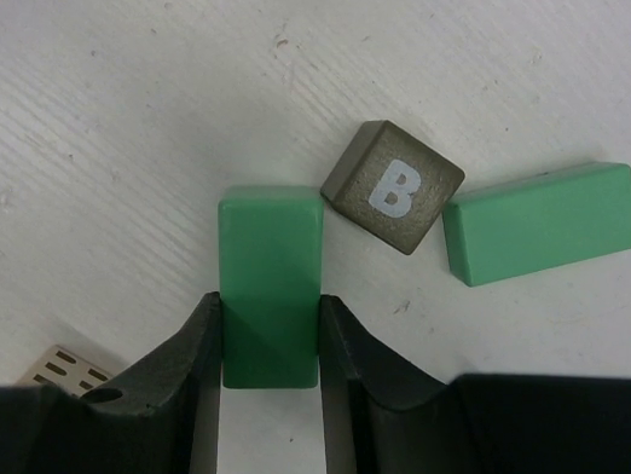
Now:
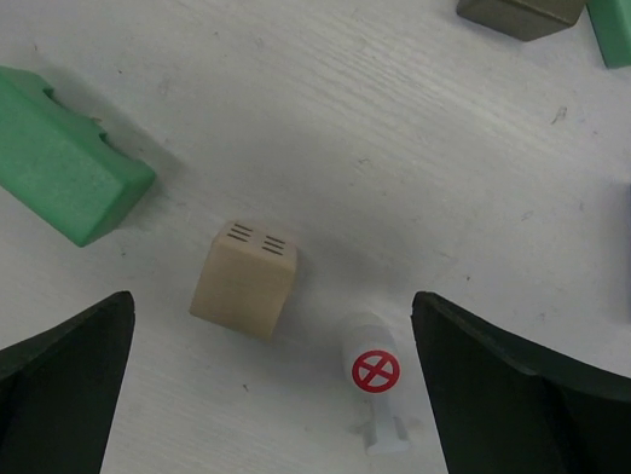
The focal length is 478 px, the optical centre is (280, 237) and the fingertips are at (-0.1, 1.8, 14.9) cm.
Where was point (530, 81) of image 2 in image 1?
[377, 273]
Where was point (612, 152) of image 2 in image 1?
[445, 351]
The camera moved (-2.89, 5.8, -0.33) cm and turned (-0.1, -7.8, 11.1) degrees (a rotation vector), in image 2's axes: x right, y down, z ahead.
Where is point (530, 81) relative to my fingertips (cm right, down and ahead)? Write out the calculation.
In image 1: (377, 273)
Lens distortion: small
Corrected for the turn = (377, 273) rotated by (0.1, 7.8, -11.1) degrees = (452, 247)
Shift in y = 247 - 81 = 166 px
Pixels from centre = 247 - 237 = 10 px
Depth = (focal length × move down - pixels from centre × move ahead) / shift = (478 × 5.8 - 10 × (-0.33)) / 166 = (2772.4 - (-3.3)) / 166 = 2775.7 / 166 = 16.7 cm
Right of the camera = (x - centre x) × depth / focal length = (530 - 280) × 16.7 / 478 = 8.7 cm
Down from the camera = (y - centre y) × depth / focal length = (81 - 237) × 16.7 / 478 = -5.5 cm
Offset = (right, down, depth) - fingertips = (8.7, -5.5, 16.7) - (-0.1, 1.8, 14.9) = (8.8, -7.3, 1.8) cm
Between the fingers? no
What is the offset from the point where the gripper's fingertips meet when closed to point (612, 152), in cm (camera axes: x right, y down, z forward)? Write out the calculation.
In image 1: (445, 351)
Lens distortion: small
Corrected for the turn = (445, 351) rotated by (0.1, 7.8, -11.1) degrees = (542, 315)
Shift in y = 315 - 152 = 163 px
Pixels from centre = 315 - 237 = 78 px
Depth = (focal length × move down - pixels from centre × move ahead) / shift = (478 × 5.8 - 78 × (-0.33)) / 163 = (2772.4 - (-25.74)) / 163 = 2798.14 / 163 = 17.2 cm
Right of the camera ≈ 12.1 cm
Down from the camera ≈ -3.1 cm
Offset = (right, down, depth) - fingertips = (12.1, -3.1, 17.2) - (-0.1, 1.8, 14.9) = (12.2, -4.9, 2.3) cm
Between the fingers? no
